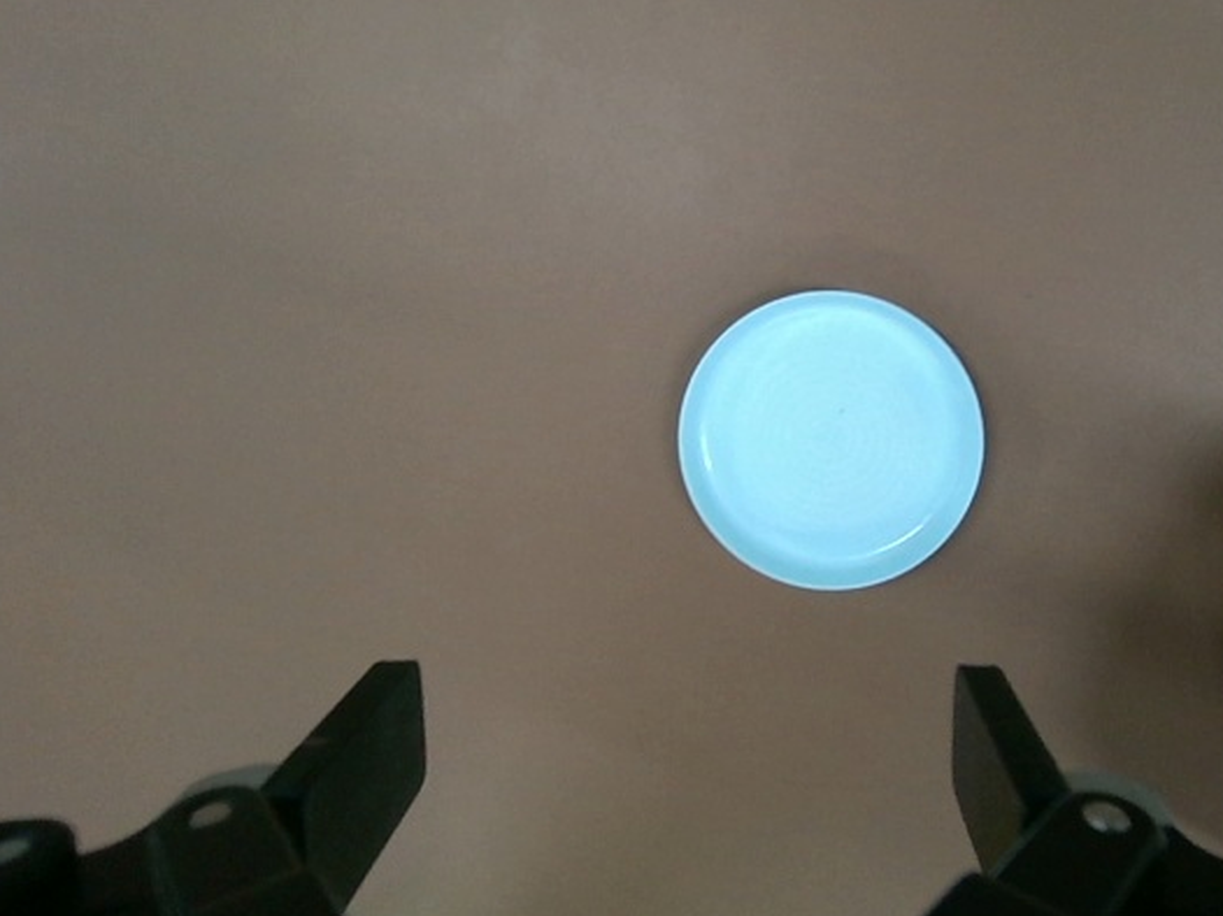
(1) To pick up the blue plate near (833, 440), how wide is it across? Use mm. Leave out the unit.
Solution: 188
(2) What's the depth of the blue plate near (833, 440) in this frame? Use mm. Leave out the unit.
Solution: 565
